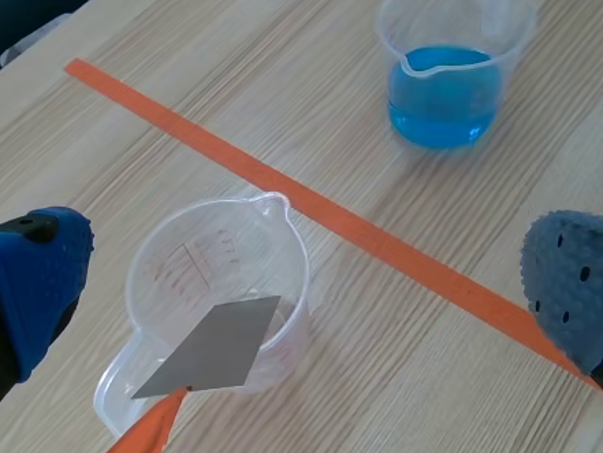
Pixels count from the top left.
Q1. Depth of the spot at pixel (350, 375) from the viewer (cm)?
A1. 31.3 centimeters.

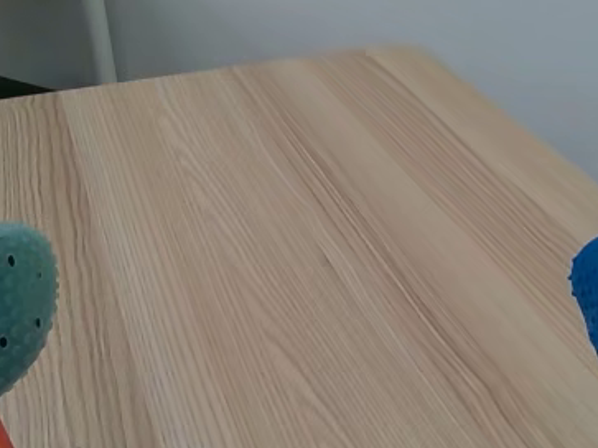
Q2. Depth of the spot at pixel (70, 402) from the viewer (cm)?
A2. 36.2 centimeters.

